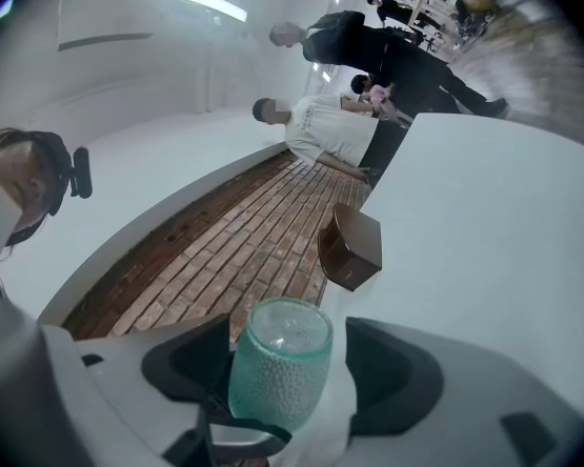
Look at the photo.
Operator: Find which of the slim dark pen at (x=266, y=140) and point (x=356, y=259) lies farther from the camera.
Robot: Not visible.
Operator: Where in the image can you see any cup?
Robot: (x=276, y=379)
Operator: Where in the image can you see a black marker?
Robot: No black marker visible.
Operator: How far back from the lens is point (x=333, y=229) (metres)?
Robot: Around 0.348 m.
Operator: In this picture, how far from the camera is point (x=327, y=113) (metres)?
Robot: Around 0.887 m.
